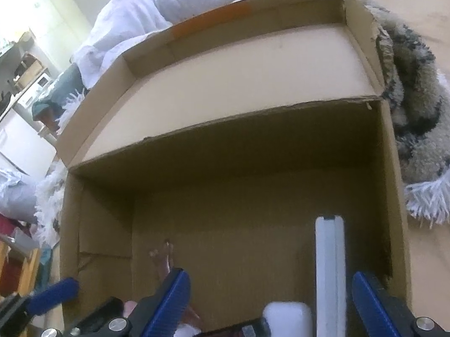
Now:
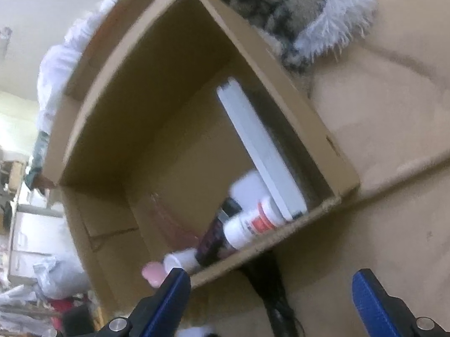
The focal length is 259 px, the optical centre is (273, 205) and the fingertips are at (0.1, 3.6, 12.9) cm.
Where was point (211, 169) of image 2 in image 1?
[250, 268]
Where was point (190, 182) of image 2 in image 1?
[219, 263]
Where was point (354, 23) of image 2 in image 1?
out of view
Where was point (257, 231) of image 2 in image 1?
out of view
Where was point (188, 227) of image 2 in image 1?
[194, 302]
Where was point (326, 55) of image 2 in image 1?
[417, 219]
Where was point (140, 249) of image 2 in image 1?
[124, 282]
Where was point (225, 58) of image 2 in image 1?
[337, 162]
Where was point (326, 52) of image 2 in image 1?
[419, 218]
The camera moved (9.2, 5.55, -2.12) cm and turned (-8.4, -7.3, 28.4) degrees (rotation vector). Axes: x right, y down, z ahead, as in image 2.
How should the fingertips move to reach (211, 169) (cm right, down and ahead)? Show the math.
Match in image 1: (250, 268)
Lens distortion: small
Corrected for the turn = (250, 268) rotated by (8.4, 7.3, -28.4) degrees = (305, 226)
Parallax in x = 305 - 211 = 94 px
Pixels from centre = 305 - 273 = 32 px
Depth = (focal length * move right - pixels from centre * move ahead) / parallax = (259 * 9.2 - 32 * (-2.12)) / 94 = (2382.8 - (-67.84)) / 94 = 2450.64 / 94 = 26.1 cm
Right of the camera ≈ -6.4 cm
Down from the camera ≈ -3.6 cm
From the fingertips = (right, down, depth) - fingertips = (-6.4, -3.6, 26.1) - (0.1, 3.6, 12.9) = (-6.5, -7.2, 13.2) cm
Between the fingers? no
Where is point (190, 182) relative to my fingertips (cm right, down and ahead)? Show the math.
Match in image 1: (219, 263)
Lens distortion: small
Corrected for the turn = (219, 263) rotated by (8.4, 7.3, -28.4) degrees = (276, 235)
Parallax in x = 276 - 190 = 86 px
Pixels from centre = 276 - 273 = 3 px
Depth = (focal length * move right - pixels from centre * move ahead) / parallax = (259 * 9.2 - 3 * (-2.12)) / 86 = (2382.8 - (-6.36)) / 86 = 2389.16 / 86 = 27.8 cm
Right of the camera ≈ -9.2 cm
Down from the camera ≈ -2.5 cm
From the fingertips = (right, down, depth) - fingertips = (-9.2, -2.5, 27.8) - (0.1, 3.6, 12.9) = (-9.3, -6.1, 14.9) cm
Between the fingers? no
